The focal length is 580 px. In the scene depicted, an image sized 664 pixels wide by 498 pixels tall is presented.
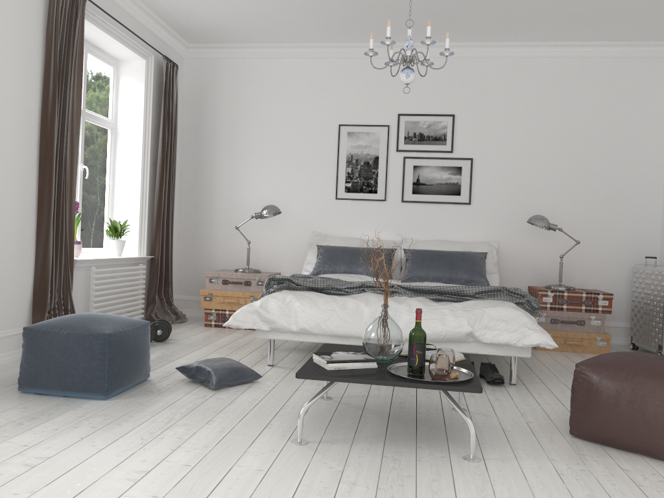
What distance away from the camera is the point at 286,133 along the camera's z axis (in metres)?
6.31

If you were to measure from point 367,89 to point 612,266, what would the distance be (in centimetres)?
313

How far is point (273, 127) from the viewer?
20.8 feet

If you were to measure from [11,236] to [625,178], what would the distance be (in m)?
5.51

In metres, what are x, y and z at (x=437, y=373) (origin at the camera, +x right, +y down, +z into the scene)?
(0.46, 0.55, 2.53)

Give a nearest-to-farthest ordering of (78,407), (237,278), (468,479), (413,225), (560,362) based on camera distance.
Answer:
1. (468,479)
2. (78,407)
3. (560,362)
4. (237,278)
5. (413,225)

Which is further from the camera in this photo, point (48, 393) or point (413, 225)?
point (413, 225)

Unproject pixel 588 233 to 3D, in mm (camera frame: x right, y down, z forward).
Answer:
(2615, -155, 5863)

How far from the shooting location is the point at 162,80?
5.97 meters

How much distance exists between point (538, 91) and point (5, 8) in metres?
4.78

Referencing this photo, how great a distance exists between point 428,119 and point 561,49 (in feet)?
4.90

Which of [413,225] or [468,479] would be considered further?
[413,225]

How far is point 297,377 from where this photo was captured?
2.55 meters

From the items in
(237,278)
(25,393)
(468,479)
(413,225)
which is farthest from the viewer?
(413,225)

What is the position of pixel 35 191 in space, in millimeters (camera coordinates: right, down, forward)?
(-2103, -408, 4085)

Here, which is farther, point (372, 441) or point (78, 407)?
point (78, 407)

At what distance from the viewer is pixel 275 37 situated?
607 cm

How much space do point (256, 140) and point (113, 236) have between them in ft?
6.17

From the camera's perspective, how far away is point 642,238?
5.79m

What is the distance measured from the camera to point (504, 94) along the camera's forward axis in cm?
598

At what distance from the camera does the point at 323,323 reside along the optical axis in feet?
12.7

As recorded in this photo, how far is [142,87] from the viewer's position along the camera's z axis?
224 inches

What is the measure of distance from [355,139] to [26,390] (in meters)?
4.11
